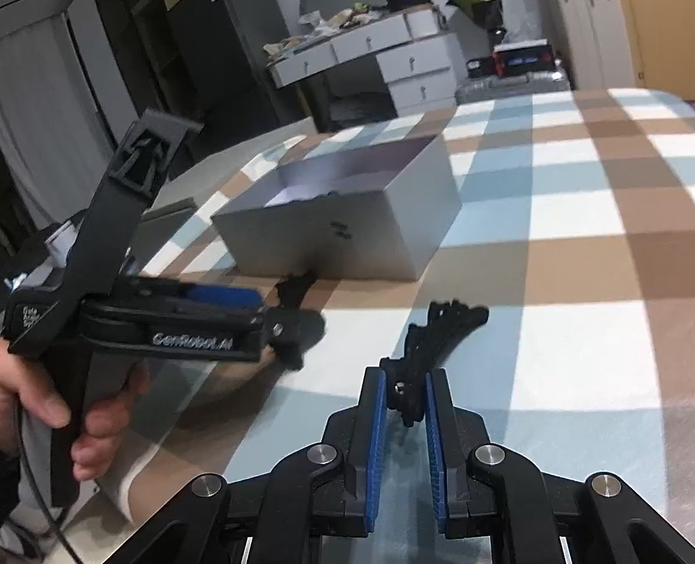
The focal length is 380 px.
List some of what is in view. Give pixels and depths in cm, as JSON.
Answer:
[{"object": "black hair comb", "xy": [437, 339], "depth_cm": 16.0}, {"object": "checked table", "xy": [642, 248], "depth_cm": 17.0}]

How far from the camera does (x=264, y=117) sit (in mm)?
2029

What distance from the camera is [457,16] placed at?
5.238 feet

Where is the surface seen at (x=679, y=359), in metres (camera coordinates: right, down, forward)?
(0.138, 0.034, 0.112)

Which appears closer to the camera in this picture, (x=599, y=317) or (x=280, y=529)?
(x=280, y=529)

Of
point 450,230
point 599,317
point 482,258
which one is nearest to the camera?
point 599,317

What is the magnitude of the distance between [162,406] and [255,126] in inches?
85.31

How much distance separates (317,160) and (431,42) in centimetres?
154.0

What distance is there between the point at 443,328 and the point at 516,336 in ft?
0.119

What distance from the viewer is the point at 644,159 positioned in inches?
9.59

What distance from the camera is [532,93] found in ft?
3.948

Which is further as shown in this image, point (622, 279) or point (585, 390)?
point (622, 279)

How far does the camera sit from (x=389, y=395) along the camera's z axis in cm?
13.2

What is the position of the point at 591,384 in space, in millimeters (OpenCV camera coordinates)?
(98, 43, 128)

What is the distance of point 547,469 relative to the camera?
0.110m

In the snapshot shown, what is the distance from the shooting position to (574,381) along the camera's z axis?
13.3 centimetres

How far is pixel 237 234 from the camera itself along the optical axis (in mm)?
305

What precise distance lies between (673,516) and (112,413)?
0.795 feet
